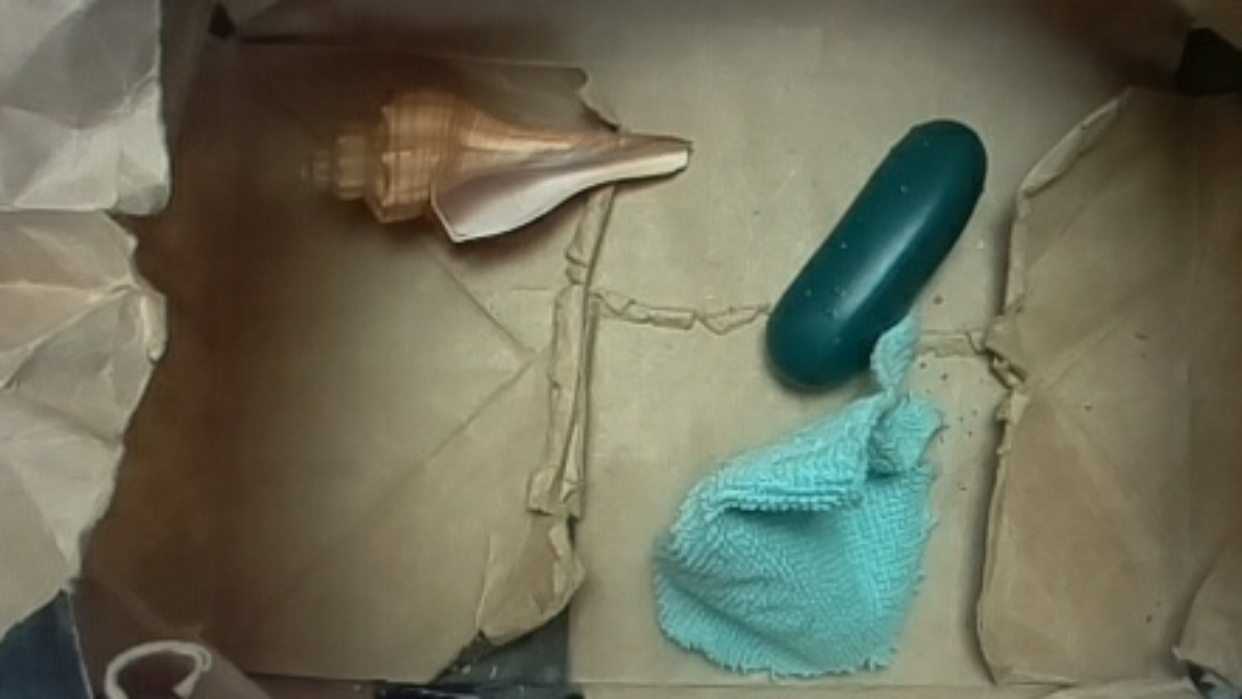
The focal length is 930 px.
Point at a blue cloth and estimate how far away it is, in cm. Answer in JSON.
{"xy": [789, 556], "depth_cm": 19.5}
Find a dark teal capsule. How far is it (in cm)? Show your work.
Position in the image: (902, 226)
Edge pixels: (786, 381), (972, 133)
Apparent span = sqrt((972 - 786)^2 + (381 - 133)^2) = 310 px
Actual span: about 7.1 cm
Depth = focal length * actual span / apparent span = 930 * 7.1 / 310 = 21.3 cm
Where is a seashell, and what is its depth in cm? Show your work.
Position in the image: (437, 150)
Edge pixels: (484, 235), (506, 121)
Apparent span = sqrt((506 - 484)^2 + (235 - 121)^2) = 116 px
Actual span: about 2.5 cm
Depth = focal length * actual span / apparent span = 930 * 2.5 / 116 = 20.0 cm
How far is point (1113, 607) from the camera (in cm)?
23.1
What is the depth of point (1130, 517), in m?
0.233
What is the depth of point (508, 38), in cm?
22.0
